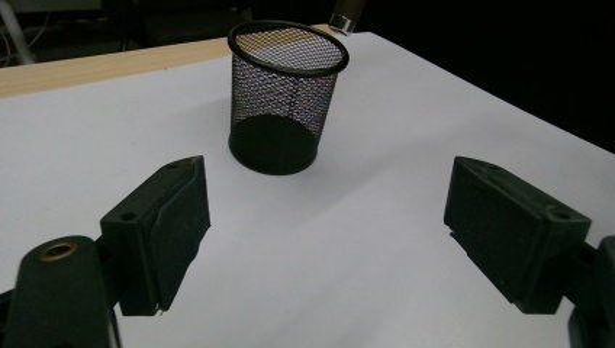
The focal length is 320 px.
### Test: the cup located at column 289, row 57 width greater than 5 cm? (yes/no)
yes

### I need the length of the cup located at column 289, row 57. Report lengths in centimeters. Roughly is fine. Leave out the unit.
13

